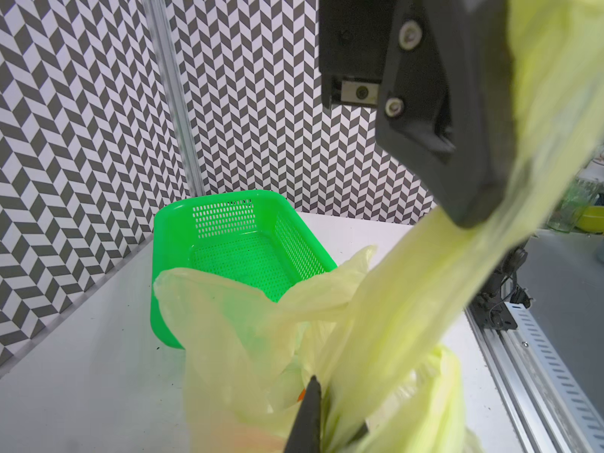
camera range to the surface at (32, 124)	39.7 centimeters
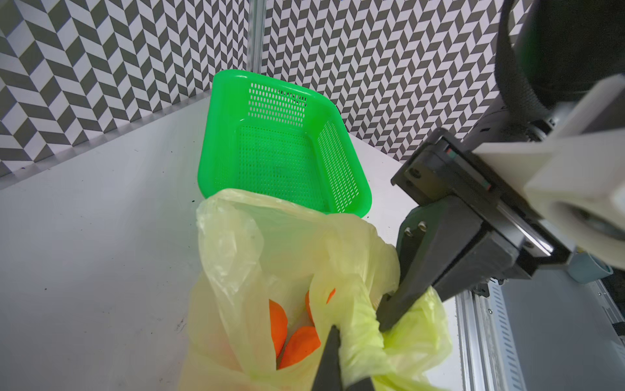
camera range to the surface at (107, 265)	27.5 centimeters
